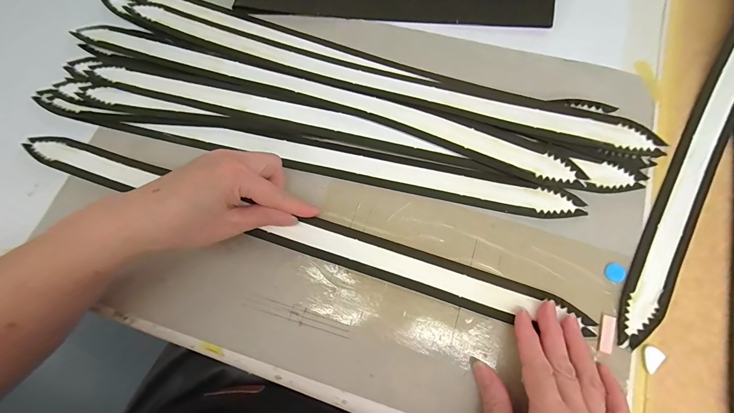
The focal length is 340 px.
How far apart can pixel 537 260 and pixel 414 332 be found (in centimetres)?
12.5

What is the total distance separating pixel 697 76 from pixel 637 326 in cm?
26.2

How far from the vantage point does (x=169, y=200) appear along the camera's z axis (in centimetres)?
23.7

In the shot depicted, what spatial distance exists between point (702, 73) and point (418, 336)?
38.5 cm

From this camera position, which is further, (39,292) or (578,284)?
(578,284)

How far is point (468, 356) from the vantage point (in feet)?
0.915

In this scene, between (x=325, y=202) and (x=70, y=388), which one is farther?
(x=70, y=388)

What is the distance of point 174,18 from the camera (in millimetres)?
381

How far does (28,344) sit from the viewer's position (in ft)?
0.800

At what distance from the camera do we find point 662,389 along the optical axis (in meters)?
0.266

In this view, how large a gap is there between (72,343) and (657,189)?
0.654 m

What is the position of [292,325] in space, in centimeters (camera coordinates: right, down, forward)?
(-6.5, 10.3, 29.2)

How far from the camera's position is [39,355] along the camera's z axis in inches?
10.40

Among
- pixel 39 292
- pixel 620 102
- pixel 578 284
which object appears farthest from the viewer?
pixel 620 102

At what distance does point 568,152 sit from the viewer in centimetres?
30.6

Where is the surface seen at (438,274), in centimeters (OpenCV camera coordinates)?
(6.3, 6.0, 29.7)

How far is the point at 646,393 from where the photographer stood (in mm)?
266

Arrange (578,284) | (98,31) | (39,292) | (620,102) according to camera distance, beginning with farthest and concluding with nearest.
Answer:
(98,31) → (620,102) → (578,284) → (39,292)

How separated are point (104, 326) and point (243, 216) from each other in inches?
12.49

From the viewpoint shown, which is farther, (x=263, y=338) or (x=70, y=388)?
(x=70, y=388)

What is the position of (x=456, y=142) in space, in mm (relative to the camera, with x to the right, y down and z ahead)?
(85, -61, 322)

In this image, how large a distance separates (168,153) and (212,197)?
15.2 cm

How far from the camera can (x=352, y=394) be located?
0.905ft
